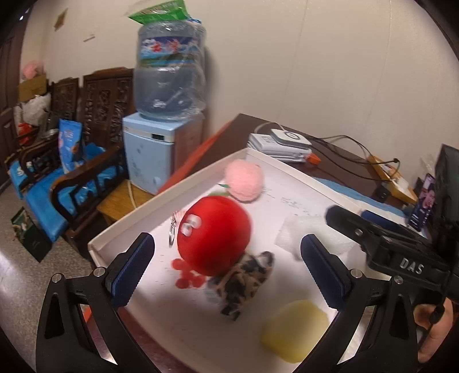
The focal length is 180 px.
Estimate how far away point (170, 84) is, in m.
0.497
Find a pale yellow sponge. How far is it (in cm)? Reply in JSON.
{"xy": [292, 332], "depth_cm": 10.7}
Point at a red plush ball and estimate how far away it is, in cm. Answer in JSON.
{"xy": [214, 231], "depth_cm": 13.6}
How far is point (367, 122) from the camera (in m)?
0.557
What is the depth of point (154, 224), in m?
0.196
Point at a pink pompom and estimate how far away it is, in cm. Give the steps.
Location: (243, 175)
Opposite edges: (225, 180), (263, 180)
Size in the image = 263 - 225 = 38 px
Physical size: about 5.6 cm
Distance from the camera = focal length * physical size / size in the image = 180 * 5.6 / 38 = 26.5 cm
